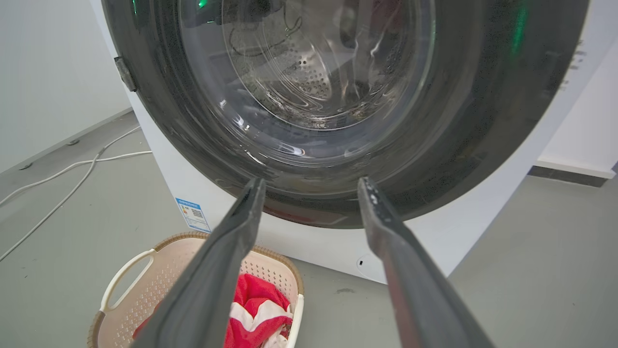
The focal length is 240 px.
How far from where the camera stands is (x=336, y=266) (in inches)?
21.58

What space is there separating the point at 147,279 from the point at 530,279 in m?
0.849

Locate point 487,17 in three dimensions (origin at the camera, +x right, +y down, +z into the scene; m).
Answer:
(0.142, -0.123, 0.181)

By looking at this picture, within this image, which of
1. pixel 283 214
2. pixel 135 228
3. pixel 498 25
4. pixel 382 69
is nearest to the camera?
pixel 498 25

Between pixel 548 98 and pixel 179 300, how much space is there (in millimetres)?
281

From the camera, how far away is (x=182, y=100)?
349 mm

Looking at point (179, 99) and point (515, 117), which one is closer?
point (515, 117)

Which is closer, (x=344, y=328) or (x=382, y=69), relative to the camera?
(x=382, y=69)

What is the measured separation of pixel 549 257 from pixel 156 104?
0.913 m

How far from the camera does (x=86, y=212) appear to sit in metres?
0.697

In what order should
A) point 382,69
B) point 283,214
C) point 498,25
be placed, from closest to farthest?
point 498,25 → point 382,69 → point 283,214

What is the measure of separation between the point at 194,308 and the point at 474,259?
71.2 cm

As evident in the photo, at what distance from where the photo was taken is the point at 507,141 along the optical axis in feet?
0.703

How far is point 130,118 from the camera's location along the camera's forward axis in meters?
1.158

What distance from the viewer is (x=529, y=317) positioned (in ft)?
1.570

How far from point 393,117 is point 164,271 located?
528 millimetres

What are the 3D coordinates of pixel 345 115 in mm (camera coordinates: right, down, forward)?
(55, -83, 346)

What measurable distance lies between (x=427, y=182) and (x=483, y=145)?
70mm

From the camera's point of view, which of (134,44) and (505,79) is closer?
(505,79)

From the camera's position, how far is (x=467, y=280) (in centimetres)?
55.0

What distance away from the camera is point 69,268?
552 mm

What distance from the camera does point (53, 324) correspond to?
17.60 inches

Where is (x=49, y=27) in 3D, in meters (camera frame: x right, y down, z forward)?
(-0.937, -0.528, 0.796)
